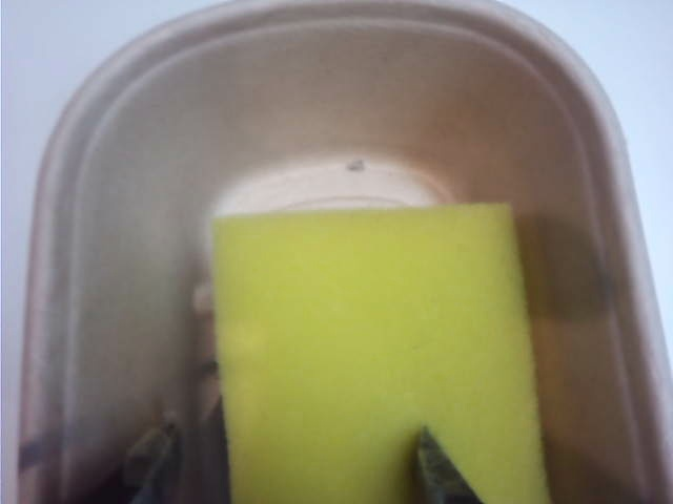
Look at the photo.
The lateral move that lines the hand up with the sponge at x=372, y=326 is 0.015m right.
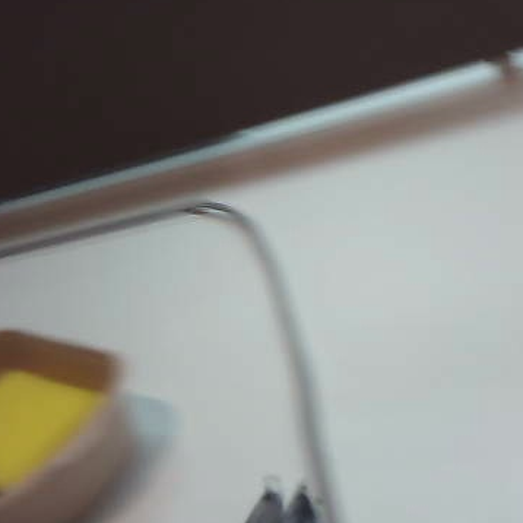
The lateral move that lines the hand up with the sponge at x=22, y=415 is 0.179m left.
